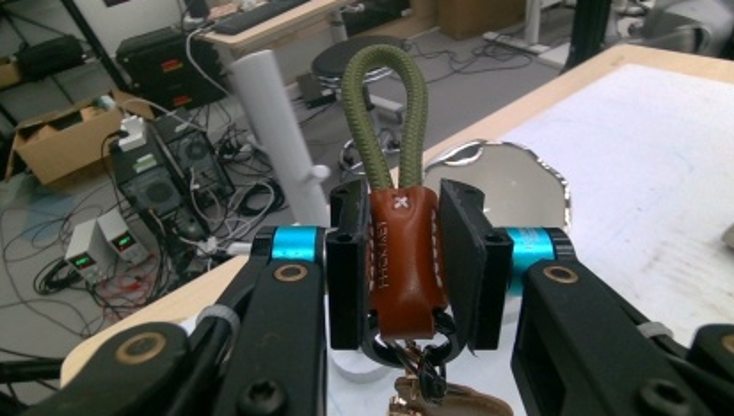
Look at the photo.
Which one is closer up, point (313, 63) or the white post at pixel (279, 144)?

The white post at pixel (279, 144).

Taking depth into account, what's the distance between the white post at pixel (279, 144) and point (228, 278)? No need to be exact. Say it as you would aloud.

Thirty-one centimetres.

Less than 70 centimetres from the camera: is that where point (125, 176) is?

Nope.

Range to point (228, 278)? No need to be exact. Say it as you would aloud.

Forty-six centimetres.

